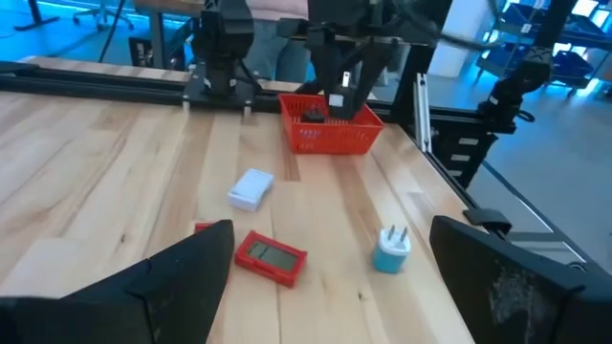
> Measure the gap from the fingertips to the white block seen at (247, 192). Use millimeters.
264
